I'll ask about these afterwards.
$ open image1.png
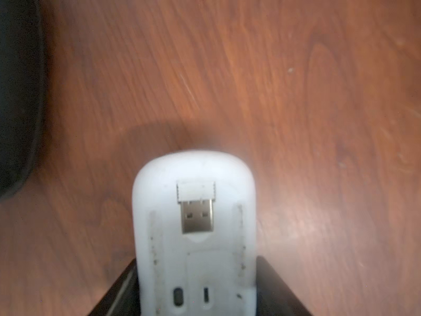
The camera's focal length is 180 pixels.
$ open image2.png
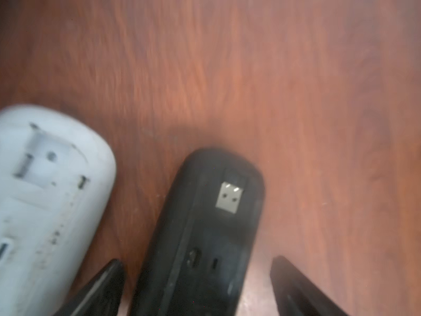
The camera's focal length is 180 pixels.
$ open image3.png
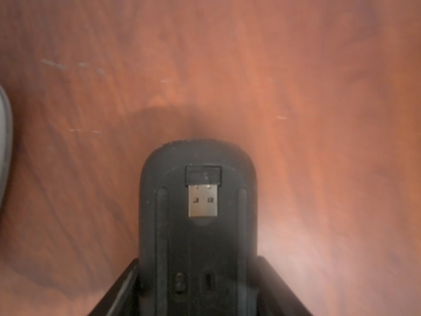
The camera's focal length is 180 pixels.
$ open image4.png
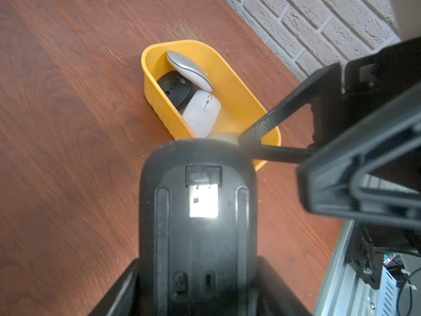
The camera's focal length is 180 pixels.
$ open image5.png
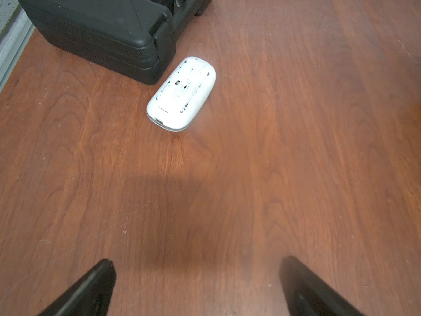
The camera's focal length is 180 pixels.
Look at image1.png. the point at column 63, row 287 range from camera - 100 mm
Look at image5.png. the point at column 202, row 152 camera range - 221 mm
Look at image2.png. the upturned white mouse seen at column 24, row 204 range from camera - 67 mm
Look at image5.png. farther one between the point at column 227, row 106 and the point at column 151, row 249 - the point at column 227, row 106
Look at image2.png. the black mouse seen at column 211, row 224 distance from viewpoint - 88 mm
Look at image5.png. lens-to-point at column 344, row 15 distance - 346 mm
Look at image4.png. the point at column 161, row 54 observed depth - 301 mm
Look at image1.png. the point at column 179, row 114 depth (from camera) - 97 mm
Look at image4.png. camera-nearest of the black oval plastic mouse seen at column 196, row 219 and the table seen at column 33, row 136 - the black oval plastic mouse
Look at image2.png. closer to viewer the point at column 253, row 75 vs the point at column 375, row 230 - the point at column 253, row 75
